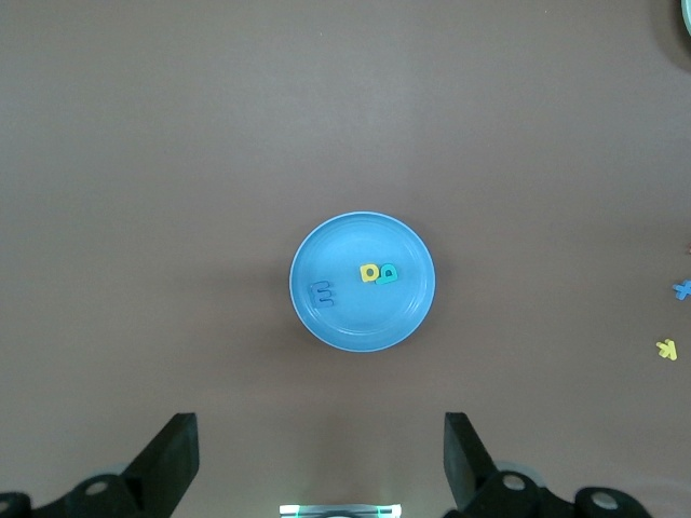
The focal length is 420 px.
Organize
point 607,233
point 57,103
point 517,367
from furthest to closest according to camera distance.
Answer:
point 517,367 > point 607,233 > point 57,103

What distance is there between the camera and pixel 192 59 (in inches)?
20.82

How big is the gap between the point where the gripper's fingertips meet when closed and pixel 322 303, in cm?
42.8

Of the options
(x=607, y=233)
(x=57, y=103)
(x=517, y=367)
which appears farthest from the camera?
(x=517, y=367)

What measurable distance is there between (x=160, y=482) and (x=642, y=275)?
27.15 inches

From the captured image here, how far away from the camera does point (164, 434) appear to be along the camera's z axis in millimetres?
132

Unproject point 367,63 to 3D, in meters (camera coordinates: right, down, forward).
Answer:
(0.024, -0.258, 0.536)

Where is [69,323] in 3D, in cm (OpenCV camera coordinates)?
(-40.1, 8.6, 59.6)

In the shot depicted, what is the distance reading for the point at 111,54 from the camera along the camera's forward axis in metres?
0.524

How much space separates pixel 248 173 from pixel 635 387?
2.185ft

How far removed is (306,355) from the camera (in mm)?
618

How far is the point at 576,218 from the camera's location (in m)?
0.587

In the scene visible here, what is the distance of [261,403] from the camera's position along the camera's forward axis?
631 millimetres

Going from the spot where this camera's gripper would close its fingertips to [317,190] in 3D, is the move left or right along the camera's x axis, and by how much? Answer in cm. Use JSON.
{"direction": "left", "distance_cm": 3.1}

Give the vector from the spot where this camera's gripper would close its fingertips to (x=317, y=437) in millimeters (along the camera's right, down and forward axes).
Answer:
(-38, 208, 483)

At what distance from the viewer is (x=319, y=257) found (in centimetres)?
57.9

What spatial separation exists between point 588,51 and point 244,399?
0.680 m

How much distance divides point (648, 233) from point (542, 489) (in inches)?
24.84

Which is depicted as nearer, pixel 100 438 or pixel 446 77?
pixel 446 77

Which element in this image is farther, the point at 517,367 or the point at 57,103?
the point at 517,367

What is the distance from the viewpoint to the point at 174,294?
1.943 feet

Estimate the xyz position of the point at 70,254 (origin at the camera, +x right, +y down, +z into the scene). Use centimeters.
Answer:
(-38.6, -1.3, 57.6)

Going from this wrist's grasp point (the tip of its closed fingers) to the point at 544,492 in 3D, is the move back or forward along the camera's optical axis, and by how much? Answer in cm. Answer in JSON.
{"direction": "back", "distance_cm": 6.3}

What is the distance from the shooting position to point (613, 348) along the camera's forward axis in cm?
63.0

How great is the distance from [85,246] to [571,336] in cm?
71.3

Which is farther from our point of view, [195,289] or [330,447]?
[330,447]

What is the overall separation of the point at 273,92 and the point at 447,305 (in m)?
0.378
